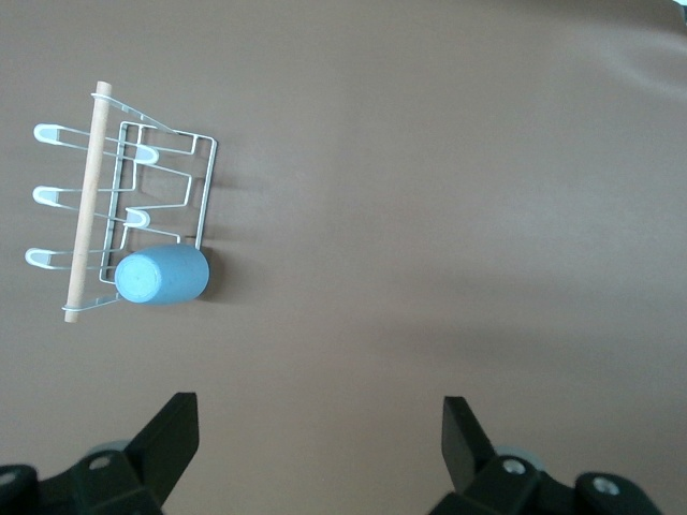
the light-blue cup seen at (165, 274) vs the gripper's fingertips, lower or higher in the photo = Higher
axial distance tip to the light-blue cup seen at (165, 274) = 29.0cm
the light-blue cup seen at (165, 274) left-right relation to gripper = Left
